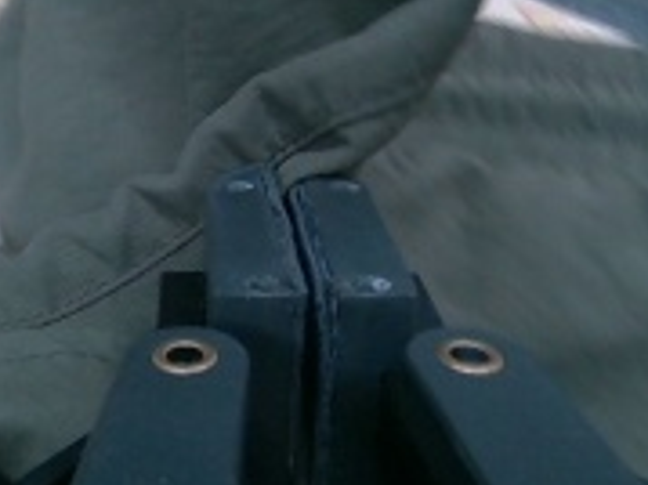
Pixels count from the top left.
Question: Tell me the distance from the viewpoint to the spot at x=374, y=392.
Answer: Roughly 8.2 centimeters

Question: Estimate the distance between the camera and the spot at x=631, y=244.
Answer: Roughly 22.4 centimeters

Question: For my depth test, please say which of the spot at x=602, y=352 and the spot at x=363, y=258 is the farther object.
Answer: The spot at x=602, y=352

Question: Which has the larger distance to the camera, the spot at x=363, y=450 or the spot at x=606, y=204?
Answer: The spot at x=606, y=204

Question: Find the real distance, not the image one, between the spot at x=631, y=244 and the spot at x=508, y=157.
Answer: Roughly 4.1 centimeters

Question: Guess how far the spot at x=508, y=157 is from the lens.
Answer: Roughly 23.9 centimeters

Question: how far between the spot at x=363, y=258 and the spot at x=363, y=450
Answer: Roughly 2.0 centimeters

